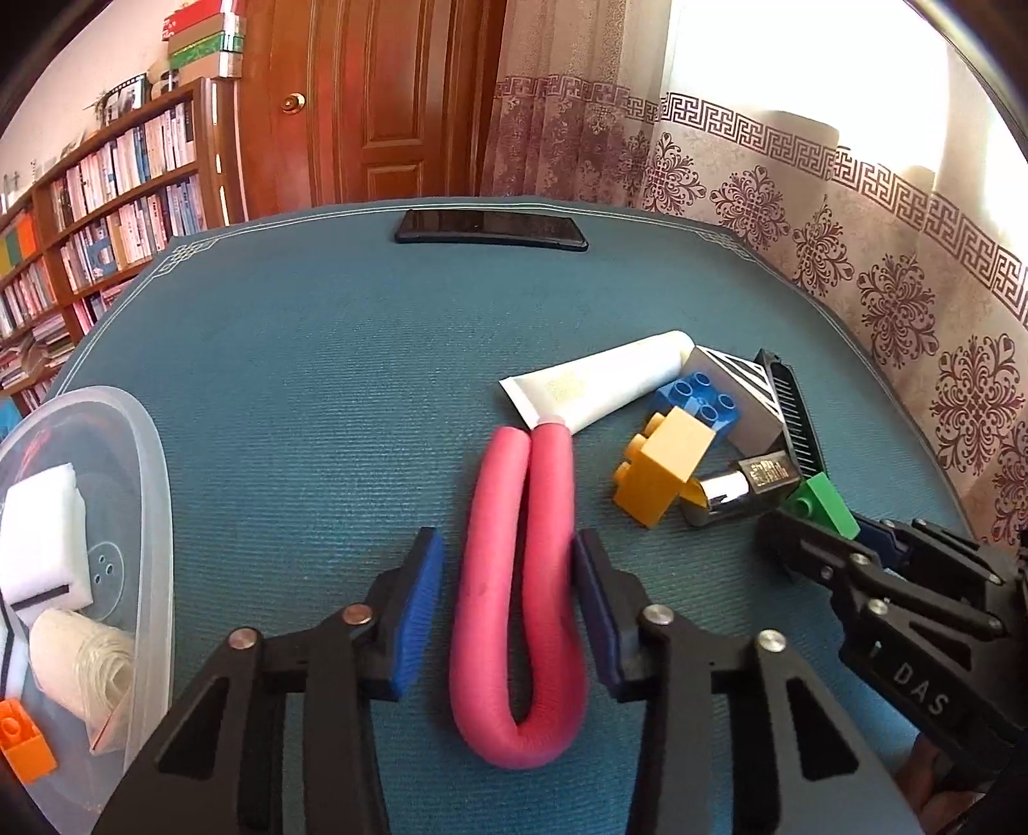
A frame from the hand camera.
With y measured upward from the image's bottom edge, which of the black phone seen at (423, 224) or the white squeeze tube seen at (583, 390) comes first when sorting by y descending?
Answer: The black phone
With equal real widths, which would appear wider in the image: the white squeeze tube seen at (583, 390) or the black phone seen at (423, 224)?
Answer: The white squeeze tube
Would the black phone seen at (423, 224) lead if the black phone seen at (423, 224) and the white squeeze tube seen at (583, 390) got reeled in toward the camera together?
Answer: No
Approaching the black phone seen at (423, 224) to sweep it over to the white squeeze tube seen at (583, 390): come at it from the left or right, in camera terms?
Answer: Left
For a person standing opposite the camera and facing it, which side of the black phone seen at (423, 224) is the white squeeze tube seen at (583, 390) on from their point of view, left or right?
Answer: Left
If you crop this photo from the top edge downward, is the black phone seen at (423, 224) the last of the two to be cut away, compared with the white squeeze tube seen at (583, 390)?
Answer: No
